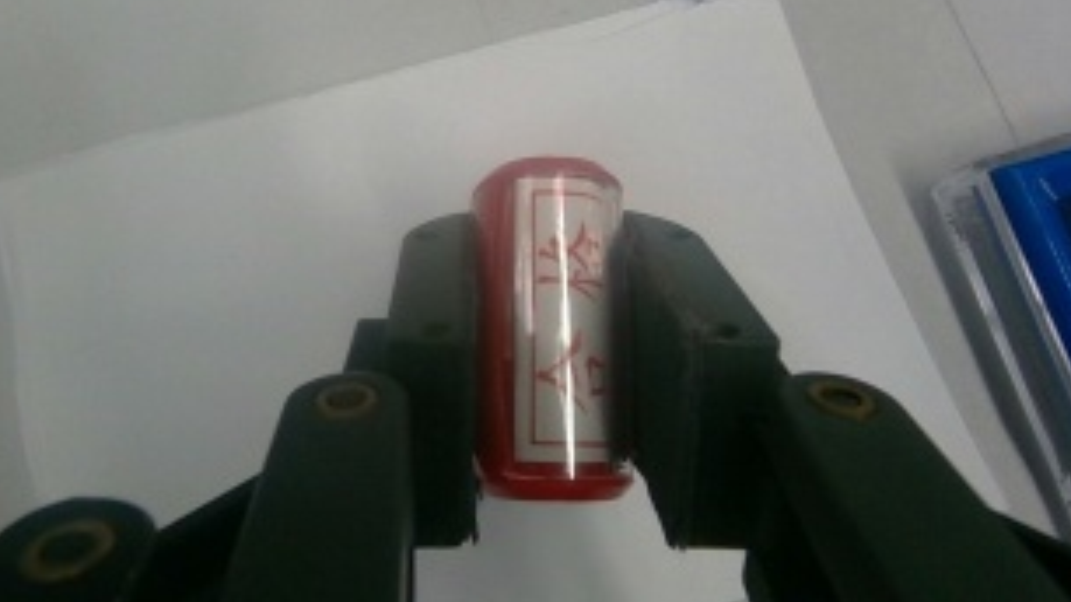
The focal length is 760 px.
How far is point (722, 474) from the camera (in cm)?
7.4
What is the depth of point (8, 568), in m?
0.06
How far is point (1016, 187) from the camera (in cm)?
12.7
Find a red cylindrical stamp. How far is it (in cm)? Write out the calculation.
Location: (547, 208)
Opposite edges: (546, 158), (555, 498)
Apparent size = sqrt((555 - 546)^2 + (498 - 158)^2) = 340 px
Real size: about 4.1 cm
Distance = focal length * real size / apparent size = 760 * 4.1 / 340 = 9.2 cm
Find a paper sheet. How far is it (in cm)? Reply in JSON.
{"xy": [197, 243], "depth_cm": 13.6}
